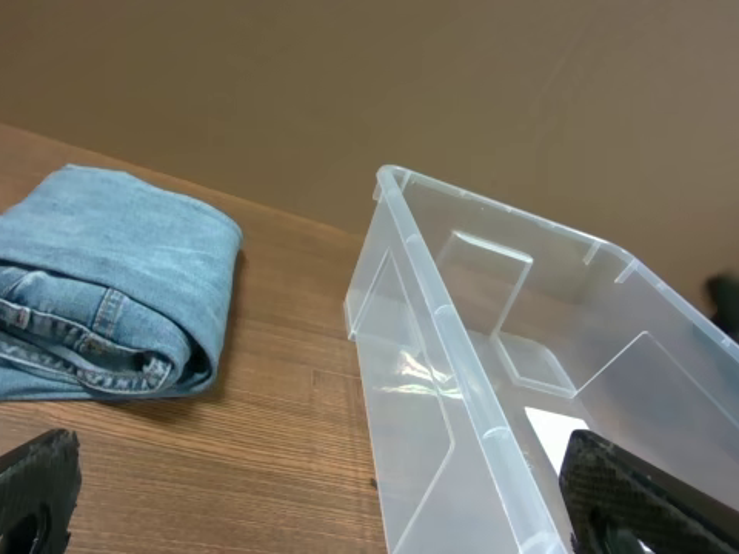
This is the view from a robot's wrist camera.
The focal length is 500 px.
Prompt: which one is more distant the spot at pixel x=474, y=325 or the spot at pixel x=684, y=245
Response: the spot at pixel x=684, y=245

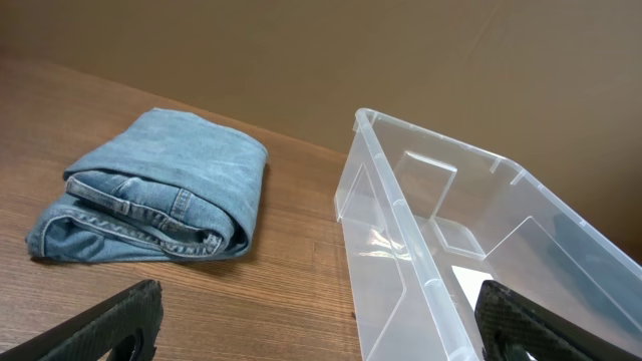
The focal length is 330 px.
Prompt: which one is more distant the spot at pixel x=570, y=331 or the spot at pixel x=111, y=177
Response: the spot at pixel x=111, y=177

